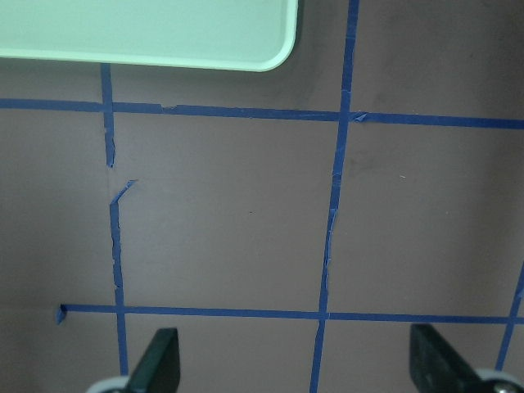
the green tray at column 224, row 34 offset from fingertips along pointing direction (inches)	9.1
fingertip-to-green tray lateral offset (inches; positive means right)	-2.1
